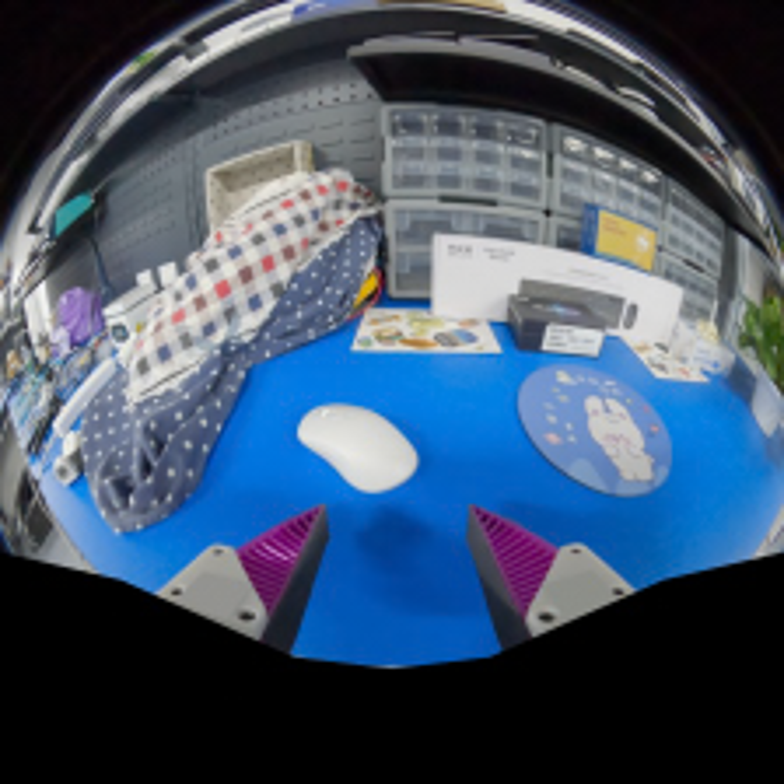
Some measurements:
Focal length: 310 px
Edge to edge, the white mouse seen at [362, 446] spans 6.0 centimetres.
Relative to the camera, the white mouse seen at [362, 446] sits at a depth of 24.7 centimetres.
